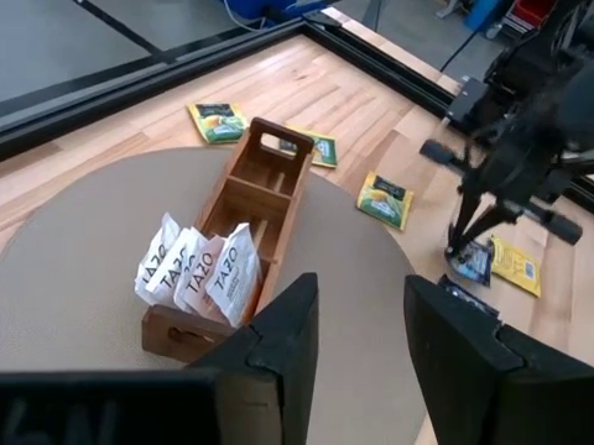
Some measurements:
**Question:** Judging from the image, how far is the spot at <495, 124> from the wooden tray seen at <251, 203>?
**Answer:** 470 mm.

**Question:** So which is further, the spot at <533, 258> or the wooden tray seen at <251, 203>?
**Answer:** The spot at <533, 258>.

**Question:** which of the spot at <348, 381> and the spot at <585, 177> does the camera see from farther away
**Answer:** The spot at <585, 177>.

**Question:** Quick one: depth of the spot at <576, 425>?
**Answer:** 40 mm.

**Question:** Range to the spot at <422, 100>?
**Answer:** 688 mm.

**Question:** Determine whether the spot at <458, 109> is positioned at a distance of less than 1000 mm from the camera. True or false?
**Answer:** True.

